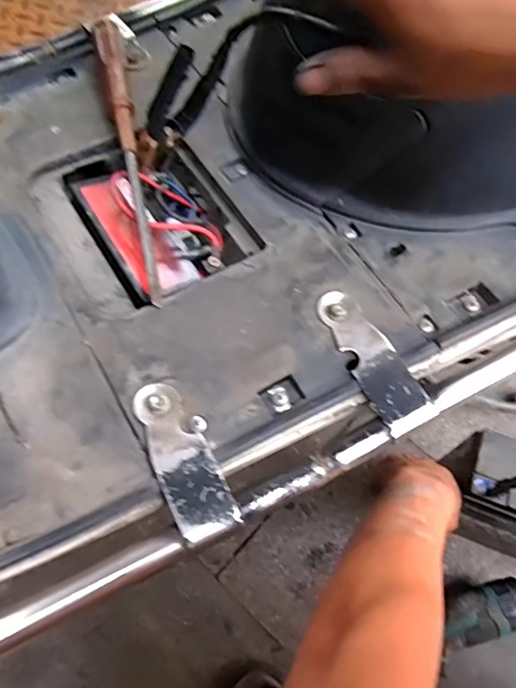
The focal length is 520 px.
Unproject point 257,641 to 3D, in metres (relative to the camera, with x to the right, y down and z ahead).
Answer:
(-0.001, 0.344, 0.596)

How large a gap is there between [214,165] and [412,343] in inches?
8.85

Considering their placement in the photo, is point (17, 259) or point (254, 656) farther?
point (254, 656)

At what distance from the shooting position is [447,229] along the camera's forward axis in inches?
16.05

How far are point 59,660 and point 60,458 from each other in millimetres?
388

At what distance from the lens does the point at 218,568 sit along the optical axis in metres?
0.622

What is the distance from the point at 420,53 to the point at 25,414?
11.96 inches

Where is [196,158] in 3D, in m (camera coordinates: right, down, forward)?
(-0.054, -0.162, 0.450)

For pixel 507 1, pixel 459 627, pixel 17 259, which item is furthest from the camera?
pixel 459 627

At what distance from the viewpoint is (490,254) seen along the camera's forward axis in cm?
40.1

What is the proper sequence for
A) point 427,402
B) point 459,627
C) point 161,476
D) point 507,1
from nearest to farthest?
point 507,1, point 161,476, point 427,402, point 459,627

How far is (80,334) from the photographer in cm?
36.3

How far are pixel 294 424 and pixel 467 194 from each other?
0.225 m

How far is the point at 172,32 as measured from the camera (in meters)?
0.528

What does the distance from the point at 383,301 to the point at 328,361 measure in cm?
6.8

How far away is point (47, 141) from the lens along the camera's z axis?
448mm

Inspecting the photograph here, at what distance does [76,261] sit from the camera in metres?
0.406

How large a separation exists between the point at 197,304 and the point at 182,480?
12.6 centimetres

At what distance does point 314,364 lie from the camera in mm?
361

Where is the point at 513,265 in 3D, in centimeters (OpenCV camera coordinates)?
(19.9, -6.1, 40.0)

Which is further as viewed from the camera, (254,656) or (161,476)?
(254,656)

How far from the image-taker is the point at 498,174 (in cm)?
38.7

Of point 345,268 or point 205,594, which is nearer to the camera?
point 345,268
